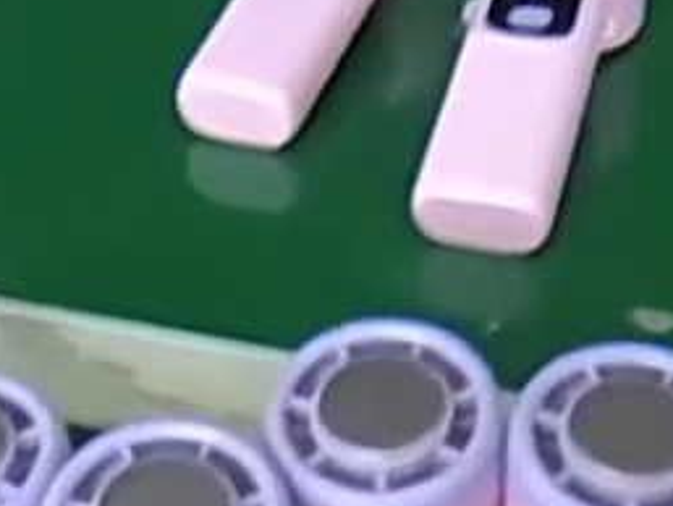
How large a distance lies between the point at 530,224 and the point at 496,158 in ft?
0.079

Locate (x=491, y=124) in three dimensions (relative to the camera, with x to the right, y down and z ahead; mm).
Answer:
(48, -40, 563)

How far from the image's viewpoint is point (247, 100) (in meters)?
0.593

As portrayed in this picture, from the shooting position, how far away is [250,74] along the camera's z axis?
59.7 cm

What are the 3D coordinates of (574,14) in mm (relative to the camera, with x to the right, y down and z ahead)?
(78, -78, 587)

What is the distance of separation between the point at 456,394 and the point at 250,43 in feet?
0.705

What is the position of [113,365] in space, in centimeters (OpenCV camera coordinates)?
(-6.3, 3.2, 51.9)

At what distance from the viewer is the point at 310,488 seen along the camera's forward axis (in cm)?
41.3

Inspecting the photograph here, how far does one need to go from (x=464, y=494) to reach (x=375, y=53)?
0.291 metres

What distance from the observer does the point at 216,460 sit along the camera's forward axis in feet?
1.359

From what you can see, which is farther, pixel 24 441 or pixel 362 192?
pixel 362 192

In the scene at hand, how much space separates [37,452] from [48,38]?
3.021 feet

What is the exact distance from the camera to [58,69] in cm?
131.8

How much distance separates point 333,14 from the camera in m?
0.622

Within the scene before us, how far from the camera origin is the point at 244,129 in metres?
0.595

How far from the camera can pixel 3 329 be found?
20.99 inches

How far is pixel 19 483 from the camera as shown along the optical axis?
1.360ft

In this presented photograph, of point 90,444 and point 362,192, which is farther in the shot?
point 362,192

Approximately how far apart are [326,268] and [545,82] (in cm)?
13.0

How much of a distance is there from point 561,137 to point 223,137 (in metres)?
0.113
